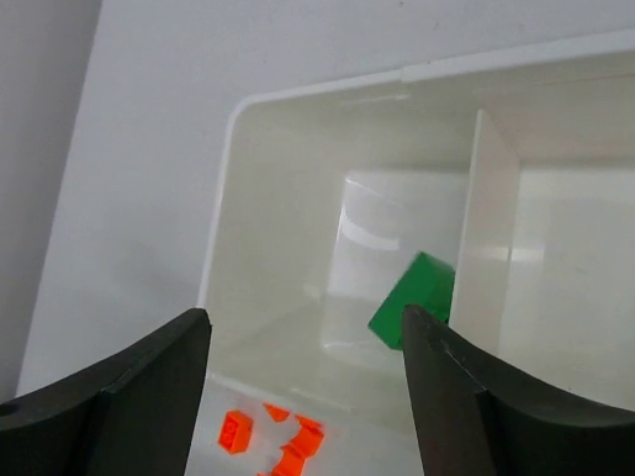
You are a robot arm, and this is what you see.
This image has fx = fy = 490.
Range to pixel (x=569, y=178) (centimeters)? 23.0
I'm trying to tell which is farther from the camera, pixel (x=302, y=402) or pixel (x=329, y=107). pixel (x=329, y=107)
camera distance: pixel (x=534, y=292) less than pixel (x=577, y=94)? no
What's the z-distance of pixel (x=566, y=142) from the camera (centimeters)? 21.3
Give the depth of pixel (x=480, y=116) relative to the camera. Answer in centimeters. 19.6
